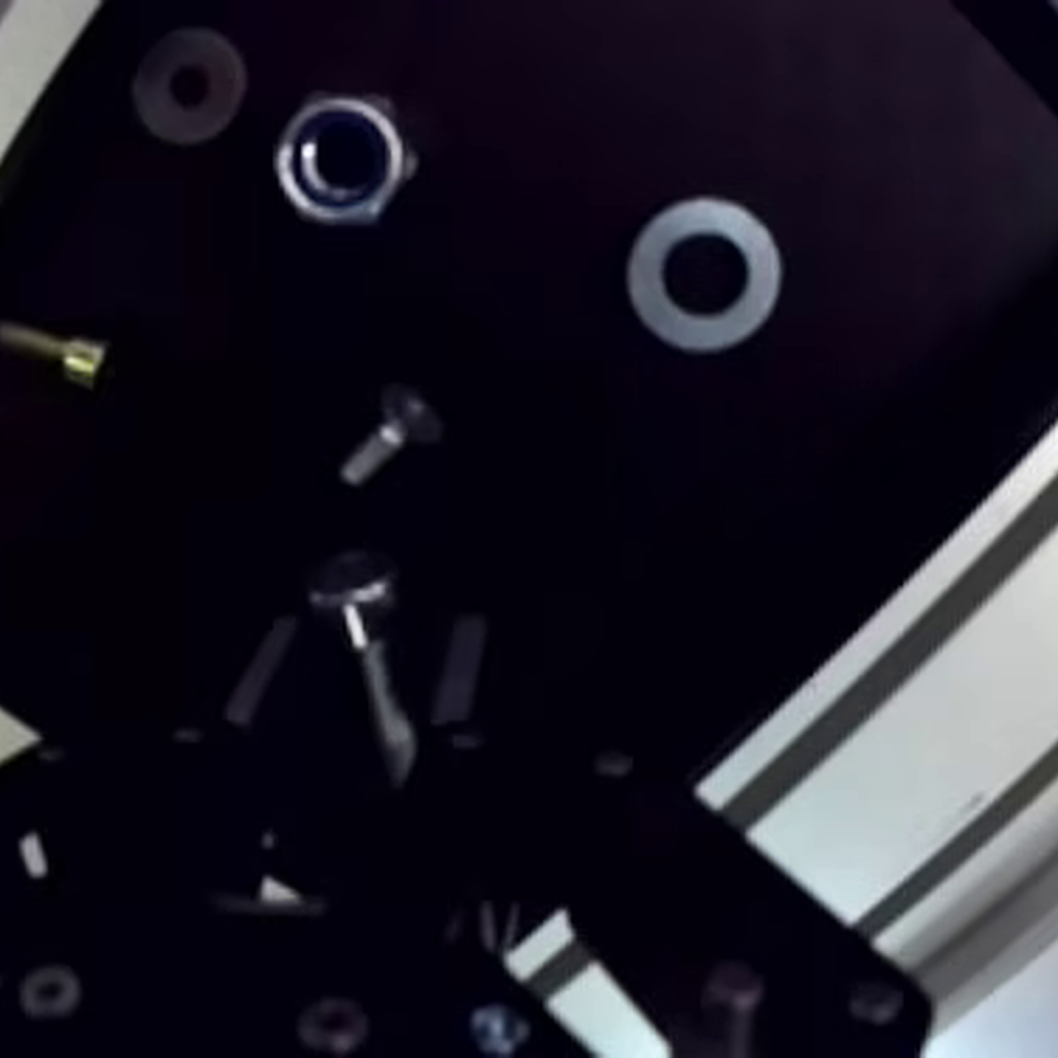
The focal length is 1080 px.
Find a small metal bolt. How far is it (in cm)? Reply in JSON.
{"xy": [415, 429], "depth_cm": 16.2}
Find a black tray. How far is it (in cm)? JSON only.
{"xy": [671, 505], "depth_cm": 17.8}
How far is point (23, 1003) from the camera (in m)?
0.08
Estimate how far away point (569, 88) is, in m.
0.15
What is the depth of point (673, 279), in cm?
16.1
